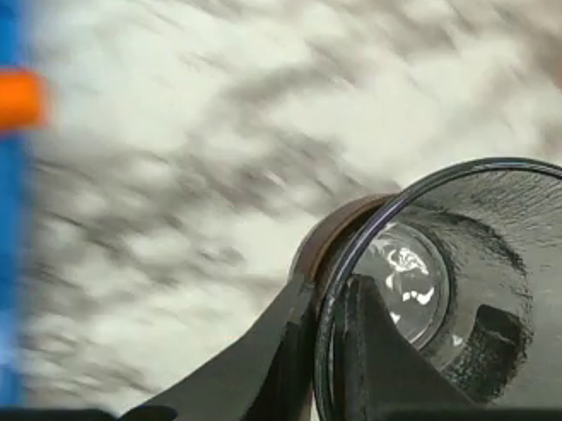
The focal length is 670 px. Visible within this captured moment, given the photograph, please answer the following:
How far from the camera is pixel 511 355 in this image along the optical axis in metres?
0.183

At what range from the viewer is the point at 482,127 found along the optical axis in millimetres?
480

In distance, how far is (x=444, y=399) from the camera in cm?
7.9

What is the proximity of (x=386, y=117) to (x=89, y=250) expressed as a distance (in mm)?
213

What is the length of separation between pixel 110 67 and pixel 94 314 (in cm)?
15.2

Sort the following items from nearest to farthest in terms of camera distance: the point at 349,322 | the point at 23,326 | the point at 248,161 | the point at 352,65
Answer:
the point at 349,322
the point at 23,326
the point at 248,161
the point at 352,65

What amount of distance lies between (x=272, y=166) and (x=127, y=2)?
0.464 ft

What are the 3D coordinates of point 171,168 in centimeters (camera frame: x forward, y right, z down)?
(42.2, -6.6, -2.6)

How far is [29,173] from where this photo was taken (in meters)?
0.403

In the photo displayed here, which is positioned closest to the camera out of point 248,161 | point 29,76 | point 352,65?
point 29,76

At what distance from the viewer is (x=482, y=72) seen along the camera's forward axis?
49.3 centimetres

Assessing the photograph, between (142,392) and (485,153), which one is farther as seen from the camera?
(485,153)

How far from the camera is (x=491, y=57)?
0.499 meters

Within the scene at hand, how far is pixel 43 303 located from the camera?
1.268 feet

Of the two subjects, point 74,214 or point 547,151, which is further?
point 547,151

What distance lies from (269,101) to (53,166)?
138mm

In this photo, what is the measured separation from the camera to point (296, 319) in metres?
0.114

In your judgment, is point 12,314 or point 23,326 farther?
point 23,326

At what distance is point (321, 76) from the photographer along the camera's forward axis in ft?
1.516

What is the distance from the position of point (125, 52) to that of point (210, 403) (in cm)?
38.6

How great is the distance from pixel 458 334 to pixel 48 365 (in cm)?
25.6

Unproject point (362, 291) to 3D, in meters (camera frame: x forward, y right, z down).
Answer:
(0.129, 0.016, 0.016)

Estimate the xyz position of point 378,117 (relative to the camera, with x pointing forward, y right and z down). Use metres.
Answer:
(0.463, 0.068, -0.065)
